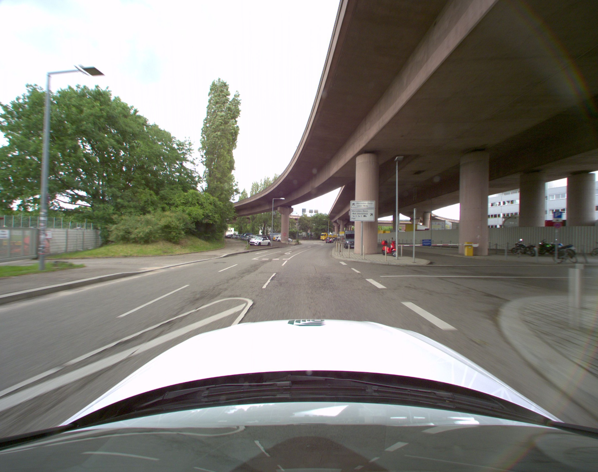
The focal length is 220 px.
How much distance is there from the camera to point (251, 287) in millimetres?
7047

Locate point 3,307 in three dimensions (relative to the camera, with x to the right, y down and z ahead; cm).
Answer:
(-680, 164, 508)

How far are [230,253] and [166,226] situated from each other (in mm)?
6159

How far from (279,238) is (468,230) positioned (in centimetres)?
4935

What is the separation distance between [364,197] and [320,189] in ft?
58.0

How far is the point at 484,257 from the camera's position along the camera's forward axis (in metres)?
16.7

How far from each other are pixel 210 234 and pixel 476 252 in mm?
27835

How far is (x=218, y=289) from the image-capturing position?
272 inches

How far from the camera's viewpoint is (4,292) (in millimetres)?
5855

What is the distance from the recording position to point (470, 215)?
1874 cm

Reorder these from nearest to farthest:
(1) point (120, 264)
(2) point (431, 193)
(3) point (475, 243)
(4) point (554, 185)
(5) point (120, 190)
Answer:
(1) point (120, 264) < (3) point (475, 243) < (5) point (120, 190) < (2) point (431, 193) < (4) point (554, 185)

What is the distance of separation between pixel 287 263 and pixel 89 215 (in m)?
21.2

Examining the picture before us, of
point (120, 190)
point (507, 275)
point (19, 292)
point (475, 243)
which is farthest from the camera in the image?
point (120, 190)

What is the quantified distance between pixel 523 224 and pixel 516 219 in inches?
87.1

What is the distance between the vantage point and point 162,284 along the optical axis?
7734 mm

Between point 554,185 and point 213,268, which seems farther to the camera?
point 554,185

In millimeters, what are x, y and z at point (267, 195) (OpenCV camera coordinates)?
(-8778, -9498, 54469)

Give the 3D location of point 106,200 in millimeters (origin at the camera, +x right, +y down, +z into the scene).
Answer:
(-24281, -4106, 27544)

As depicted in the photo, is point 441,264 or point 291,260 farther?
point 291,260

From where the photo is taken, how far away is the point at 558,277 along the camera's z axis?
373 inches

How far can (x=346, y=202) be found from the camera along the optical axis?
6921cm

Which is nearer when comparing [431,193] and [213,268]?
[213,268]

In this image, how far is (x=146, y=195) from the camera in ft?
78.7
